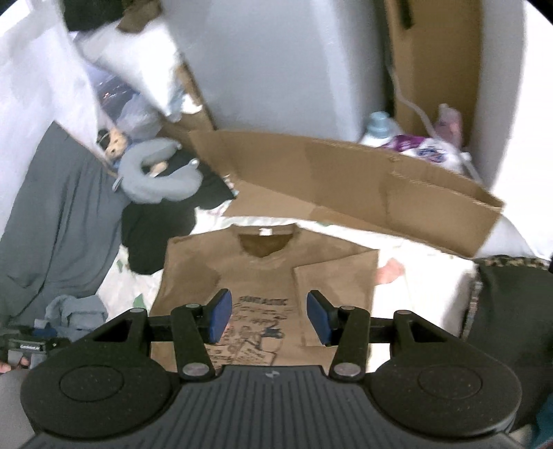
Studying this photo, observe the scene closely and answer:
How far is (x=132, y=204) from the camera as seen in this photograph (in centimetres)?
74.3

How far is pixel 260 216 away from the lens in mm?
760

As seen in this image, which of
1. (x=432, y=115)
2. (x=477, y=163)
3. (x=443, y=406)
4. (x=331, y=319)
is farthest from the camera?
(x=432, y=115)

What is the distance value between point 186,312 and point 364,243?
0.56m

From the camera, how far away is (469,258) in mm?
478

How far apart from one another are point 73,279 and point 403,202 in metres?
0.96

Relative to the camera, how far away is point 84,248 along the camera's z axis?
655 millimetres

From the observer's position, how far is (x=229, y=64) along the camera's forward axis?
532mm

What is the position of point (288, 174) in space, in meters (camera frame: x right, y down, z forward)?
(0.032, -0.175, 0.697)

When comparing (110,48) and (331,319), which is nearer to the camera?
(331,319)

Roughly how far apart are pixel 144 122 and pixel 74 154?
0.832 ft

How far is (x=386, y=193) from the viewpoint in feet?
1.72

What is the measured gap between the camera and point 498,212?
323 millimetres

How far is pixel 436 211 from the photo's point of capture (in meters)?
0.45

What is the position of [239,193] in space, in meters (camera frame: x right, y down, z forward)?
(-0.125, -0.147, 0.842)

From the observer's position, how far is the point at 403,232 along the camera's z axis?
0.58 metres

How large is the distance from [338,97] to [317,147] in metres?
0.13

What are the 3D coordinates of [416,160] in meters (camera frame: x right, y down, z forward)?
(0.273, -0.151, 0.438)

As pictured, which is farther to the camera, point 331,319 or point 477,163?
point 477,163

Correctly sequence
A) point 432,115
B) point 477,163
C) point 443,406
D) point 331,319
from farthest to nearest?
point 432,115
point 477,163
point 331,319
point 443,406

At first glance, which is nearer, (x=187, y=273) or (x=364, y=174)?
(x=364, y=174)

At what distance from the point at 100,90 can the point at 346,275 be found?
3.247ft

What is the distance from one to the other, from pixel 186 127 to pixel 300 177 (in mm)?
407
